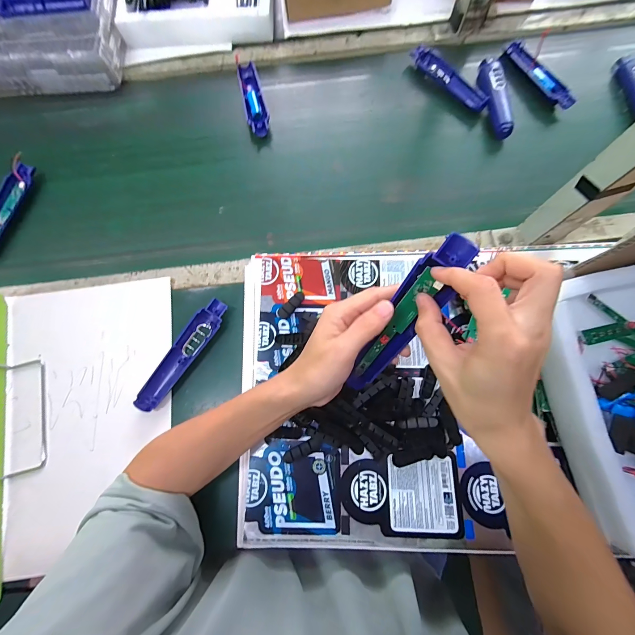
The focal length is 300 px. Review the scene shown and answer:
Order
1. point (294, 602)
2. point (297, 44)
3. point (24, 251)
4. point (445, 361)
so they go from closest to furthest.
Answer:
point (445, 361)
point (294, 602)
point (24, 251)
point (297, 44)

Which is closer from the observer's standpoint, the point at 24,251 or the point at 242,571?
the point at 242,571

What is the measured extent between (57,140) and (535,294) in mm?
762

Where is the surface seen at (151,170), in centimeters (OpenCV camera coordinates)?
(-29.2, -25.9, 53.2)

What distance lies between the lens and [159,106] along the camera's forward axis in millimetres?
572

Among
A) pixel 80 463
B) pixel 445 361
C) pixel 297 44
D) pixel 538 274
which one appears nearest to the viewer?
pixel 538 274

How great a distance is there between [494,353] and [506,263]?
63mm

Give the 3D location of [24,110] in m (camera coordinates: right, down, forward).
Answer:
(-0.541, -0.382, 0.558)

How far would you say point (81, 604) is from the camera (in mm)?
219

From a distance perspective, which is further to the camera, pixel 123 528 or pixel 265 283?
pixel 265 283

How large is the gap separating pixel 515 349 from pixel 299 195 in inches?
16.84

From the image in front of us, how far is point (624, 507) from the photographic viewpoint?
1.004ft

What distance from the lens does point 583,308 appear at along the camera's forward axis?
366 mm

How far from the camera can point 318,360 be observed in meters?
0.262

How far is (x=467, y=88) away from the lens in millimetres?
538

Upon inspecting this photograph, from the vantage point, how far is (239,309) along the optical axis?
1.470 feet

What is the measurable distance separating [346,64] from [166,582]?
2.636 feet

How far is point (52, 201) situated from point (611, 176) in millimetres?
785

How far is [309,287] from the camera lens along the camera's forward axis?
0.442 meters

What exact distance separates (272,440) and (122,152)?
1.850 ft

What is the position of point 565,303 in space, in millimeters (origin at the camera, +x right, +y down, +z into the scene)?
(283, -16, 345)

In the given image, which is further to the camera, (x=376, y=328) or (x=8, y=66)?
(x=8, y=66)

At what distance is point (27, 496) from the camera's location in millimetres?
392
